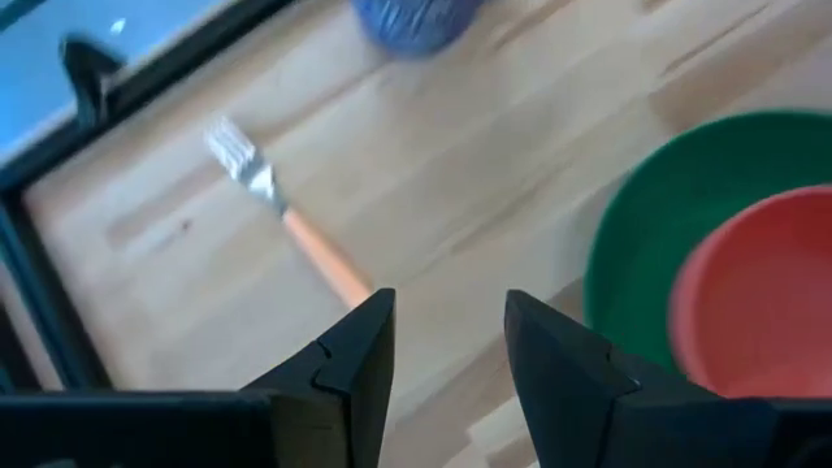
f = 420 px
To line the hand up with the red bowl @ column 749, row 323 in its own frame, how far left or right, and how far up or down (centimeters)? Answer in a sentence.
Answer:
To center the red bowl @ column 749, row 323 on the tool axis, the gripper moves 20.5 centimeters right and 9.0 centimeters down.
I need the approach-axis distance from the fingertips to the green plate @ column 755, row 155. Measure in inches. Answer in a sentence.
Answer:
In the gripper's forward direction, the gap from the tips to the green plate @ column 755, row 155 measures 7.7 inches.
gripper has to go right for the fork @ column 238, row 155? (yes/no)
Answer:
no
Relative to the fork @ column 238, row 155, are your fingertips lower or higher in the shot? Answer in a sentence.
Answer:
The fingertips are lower in the shot.
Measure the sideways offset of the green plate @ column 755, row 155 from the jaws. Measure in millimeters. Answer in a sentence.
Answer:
For the fingers to line up with the green plate @ column 755, row 155, the hand should shift 223 millimeters right.
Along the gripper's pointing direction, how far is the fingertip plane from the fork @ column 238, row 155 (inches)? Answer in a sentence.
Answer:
For the fingertips to be even with the fork @ column 238, row 155, the arm must advance 10.1 inches.
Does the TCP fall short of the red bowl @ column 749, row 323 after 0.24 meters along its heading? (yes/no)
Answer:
no
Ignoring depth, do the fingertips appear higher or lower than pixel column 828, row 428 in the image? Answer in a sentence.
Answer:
In the image, the fingertips appear higher than pixel column 828, row 428.
